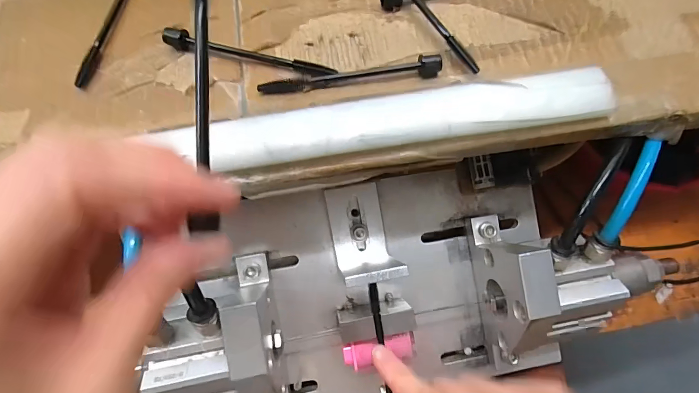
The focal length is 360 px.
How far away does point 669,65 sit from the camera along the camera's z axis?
0.670ft

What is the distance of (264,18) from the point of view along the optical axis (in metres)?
0.21

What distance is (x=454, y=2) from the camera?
0.22 metres

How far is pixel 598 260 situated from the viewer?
216 mm

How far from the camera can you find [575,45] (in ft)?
0.68

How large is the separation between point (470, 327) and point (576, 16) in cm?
21.7

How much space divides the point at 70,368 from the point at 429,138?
15.9cm

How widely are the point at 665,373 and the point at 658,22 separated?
1.29 metres

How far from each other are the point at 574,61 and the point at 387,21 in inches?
4.28

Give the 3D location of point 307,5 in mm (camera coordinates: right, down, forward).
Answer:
(-25, -116, 217)

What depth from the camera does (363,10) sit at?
21.7 centimetres

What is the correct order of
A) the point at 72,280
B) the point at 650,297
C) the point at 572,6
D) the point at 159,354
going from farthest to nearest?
the point at 650,297 > the point at 572,6 > the point at 159,354 > the point at 72,280

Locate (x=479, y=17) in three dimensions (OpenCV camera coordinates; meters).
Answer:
(0.077, -0.107, 0.215)

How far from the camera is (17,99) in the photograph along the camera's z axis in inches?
7.73

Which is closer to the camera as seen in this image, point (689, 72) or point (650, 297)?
point (689, 72)

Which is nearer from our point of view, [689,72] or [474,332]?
[689,72]

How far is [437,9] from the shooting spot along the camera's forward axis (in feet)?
0.71

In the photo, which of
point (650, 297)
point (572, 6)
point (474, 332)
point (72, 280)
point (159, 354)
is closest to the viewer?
point (72, 280)

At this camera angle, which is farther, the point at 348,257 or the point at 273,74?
the point at 348,257

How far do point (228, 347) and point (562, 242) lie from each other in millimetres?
193

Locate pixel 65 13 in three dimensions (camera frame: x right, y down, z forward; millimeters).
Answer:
(-171, -111, 217)

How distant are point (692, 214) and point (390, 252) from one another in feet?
0.96

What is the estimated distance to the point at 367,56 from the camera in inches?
8.15
